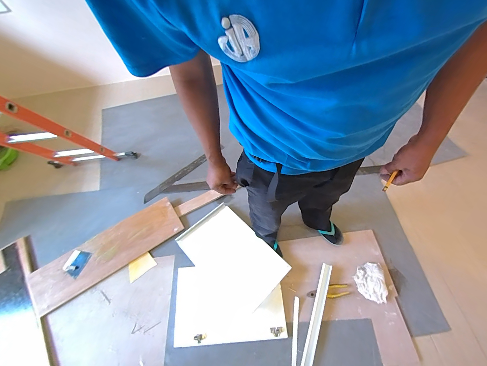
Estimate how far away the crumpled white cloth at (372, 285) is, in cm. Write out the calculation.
Edge pixels: (377, 263), (377, 303)
Physical size: about 20.5 cm
Size in pixels = 303 - 263 = 40 px
Focal length: about 220 px
Distance from the camera = focal length * physical size / size in pixels = 220 * 20.5 / 40 = 112.8 cm
